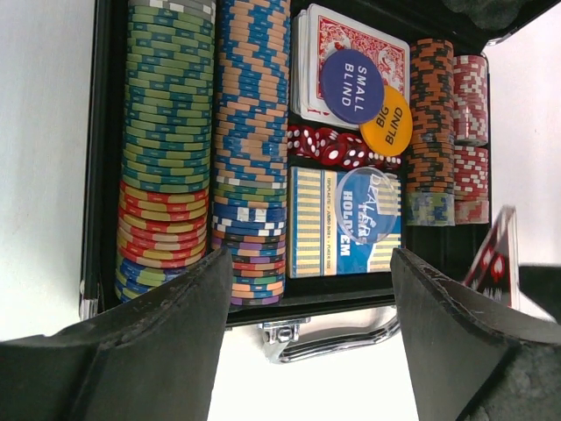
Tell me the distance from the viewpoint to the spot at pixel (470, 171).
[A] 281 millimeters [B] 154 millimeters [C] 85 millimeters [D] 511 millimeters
A
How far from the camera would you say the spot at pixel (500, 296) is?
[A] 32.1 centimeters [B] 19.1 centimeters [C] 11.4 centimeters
B
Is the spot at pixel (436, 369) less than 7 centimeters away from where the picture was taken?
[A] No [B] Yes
A
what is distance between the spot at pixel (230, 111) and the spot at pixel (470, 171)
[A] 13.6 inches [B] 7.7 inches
B
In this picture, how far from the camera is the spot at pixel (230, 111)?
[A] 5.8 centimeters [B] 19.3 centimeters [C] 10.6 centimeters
B
